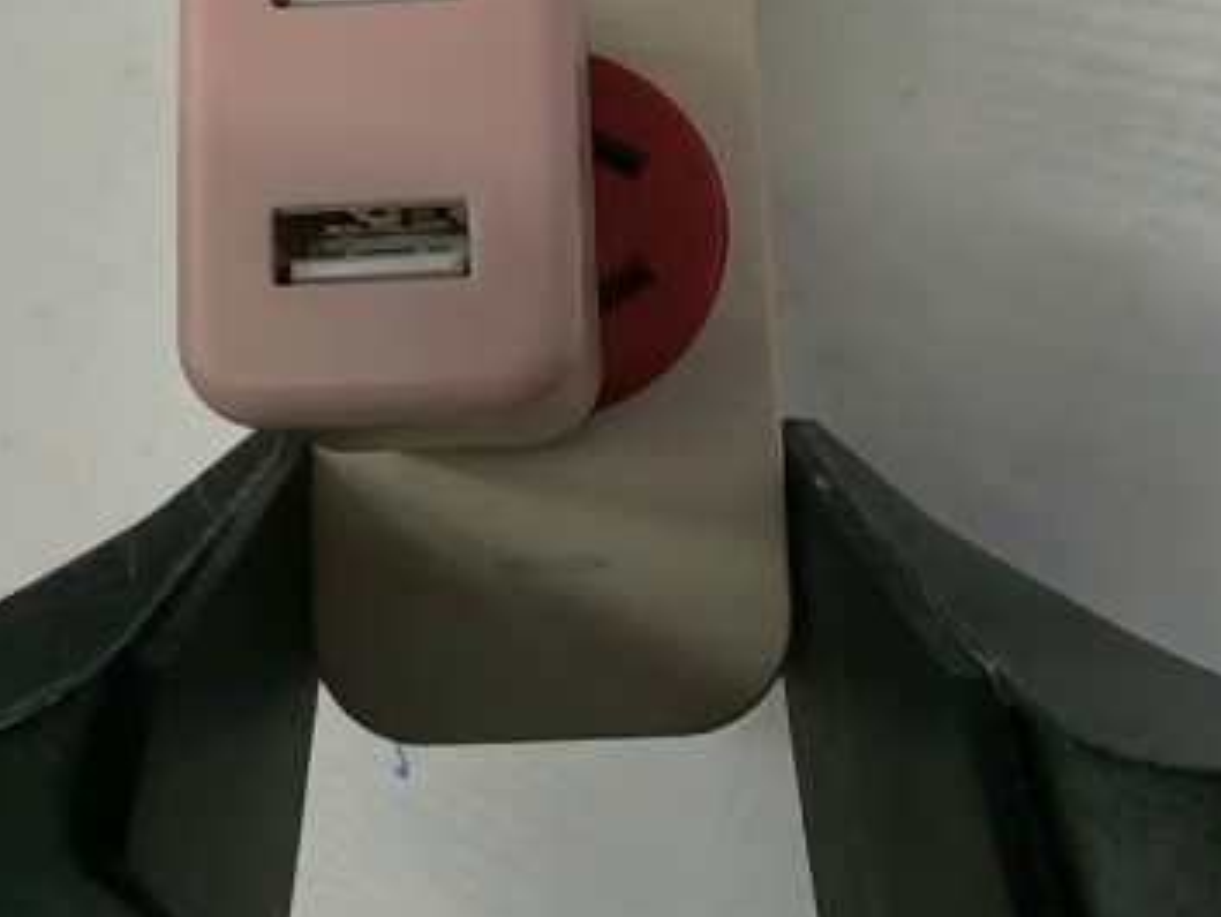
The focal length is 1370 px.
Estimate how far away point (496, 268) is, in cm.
8.3
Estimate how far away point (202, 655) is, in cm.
9.5
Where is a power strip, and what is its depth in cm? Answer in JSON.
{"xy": [589, 583], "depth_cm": 12.2}
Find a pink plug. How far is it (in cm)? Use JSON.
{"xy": [382, 29], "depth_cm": 8.5}
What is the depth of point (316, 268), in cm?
8.4
